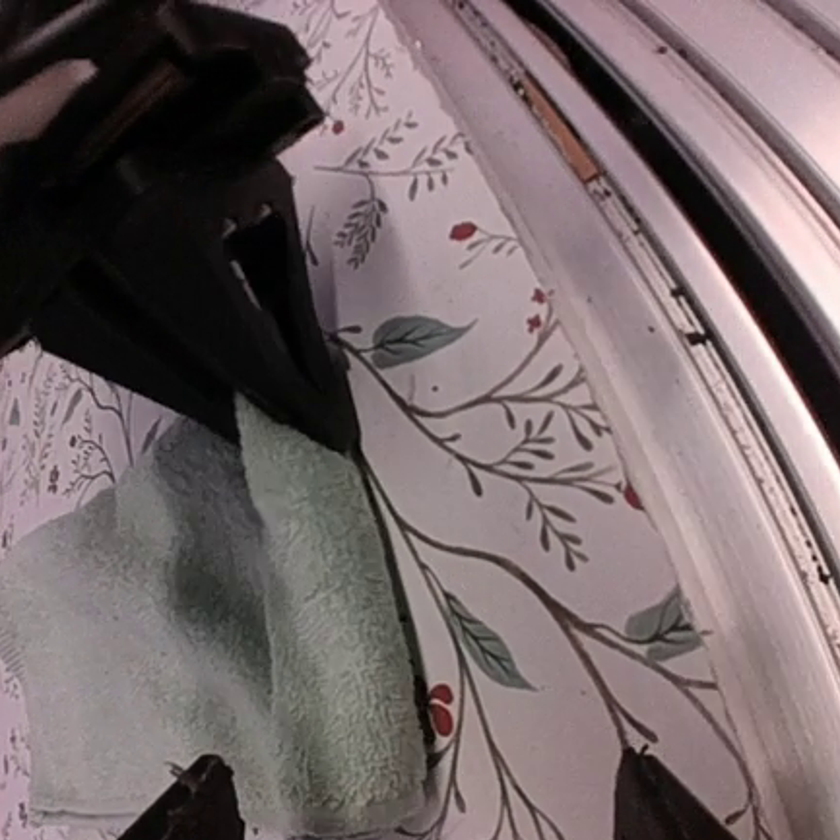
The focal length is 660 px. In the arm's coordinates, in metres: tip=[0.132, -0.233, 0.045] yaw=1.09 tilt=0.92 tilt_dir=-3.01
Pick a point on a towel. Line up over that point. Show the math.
Towel: pixel (200, 612)
Going straight down, the gripper lands at: (549, 751)
Offset right in the image ≈ -0.117 m
Offset up in the image ≈ 0.029 m
Image right, in the arm's axes = (cos(yaw), sin(yaw)) = (cos(1.09), sin(1.09)) = (0.462, 0.887)
Image up, in the arm's axes = (-sin(yaw), cos(yaw)) = (-0.887, 0.462)
Move = offset right × image right + offset up × image up = -0.117 × (0.462, 0.887) + 0.029 × (-0.887, 0.462) = (-0.080, -0.090) m
New position = tip + move = (0.132, -0.233) + (-0.080, -0.090) = (0.052, -0.323) m
Distance to move = √((-0.080)² + (-0.090)²) = 0.120 m
Lined up to begin with (within 0.02 m)? 0.120 ≥ 0.02, so no
